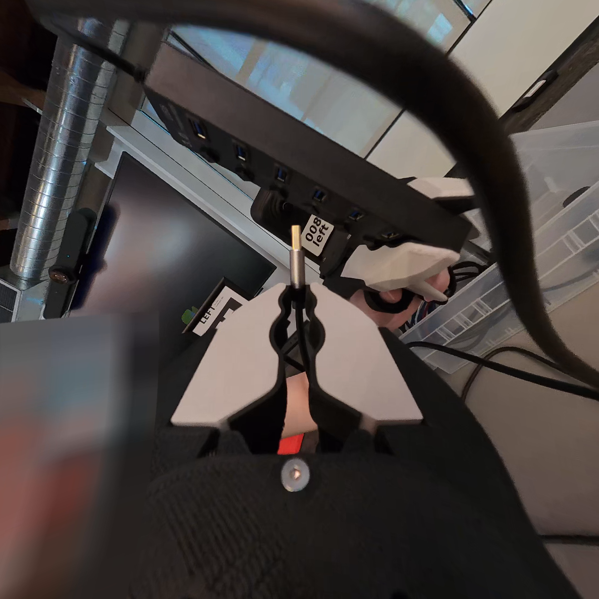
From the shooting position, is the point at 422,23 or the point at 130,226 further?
the point at 422,23

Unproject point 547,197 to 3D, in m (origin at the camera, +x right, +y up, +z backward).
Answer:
(0.365, 0.151, -0.369)

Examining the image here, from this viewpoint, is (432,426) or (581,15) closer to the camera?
(432,426)

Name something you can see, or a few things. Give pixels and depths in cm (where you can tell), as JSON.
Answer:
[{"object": "clear plastic bin", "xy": [563, 253]}, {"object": "hub", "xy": [291, 155], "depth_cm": 11.6}, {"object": "thick black cable", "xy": [421, 81]}]

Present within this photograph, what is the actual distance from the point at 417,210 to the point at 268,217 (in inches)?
5.03

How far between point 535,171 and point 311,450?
1.79 metres

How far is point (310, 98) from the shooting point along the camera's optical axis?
2350mm

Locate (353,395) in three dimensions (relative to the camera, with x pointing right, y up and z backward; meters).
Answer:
(0.015, -0.027, -0.070)

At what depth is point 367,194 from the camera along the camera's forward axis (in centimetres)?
12.3

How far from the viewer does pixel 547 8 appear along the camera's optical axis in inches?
75.22

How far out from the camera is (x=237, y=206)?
109.47 inches

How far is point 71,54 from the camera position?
169.3 centimetres

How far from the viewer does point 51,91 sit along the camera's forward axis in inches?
70.89

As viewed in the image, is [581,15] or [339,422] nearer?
[339,422]

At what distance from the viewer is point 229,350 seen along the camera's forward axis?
0.281 feet

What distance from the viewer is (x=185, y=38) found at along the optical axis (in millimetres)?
2225

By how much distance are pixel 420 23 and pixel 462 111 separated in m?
3.17

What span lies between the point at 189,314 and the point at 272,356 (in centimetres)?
173.0
